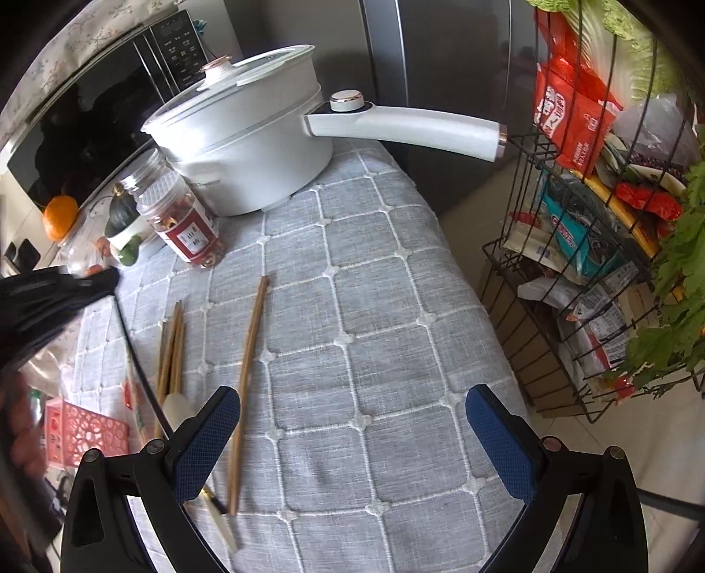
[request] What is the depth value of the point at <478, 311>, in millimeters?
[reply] 222
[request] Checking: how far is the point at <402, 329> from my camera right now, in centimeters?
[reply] 22.4
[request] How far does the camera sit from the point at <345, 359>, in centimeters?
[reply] 22.0
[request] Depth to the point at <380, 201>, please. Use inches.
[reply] 11.6
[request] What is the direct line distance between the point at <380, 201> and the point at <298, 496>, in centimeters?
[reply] 30.5
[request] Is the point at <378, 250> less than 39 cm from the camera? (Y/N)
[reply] Y
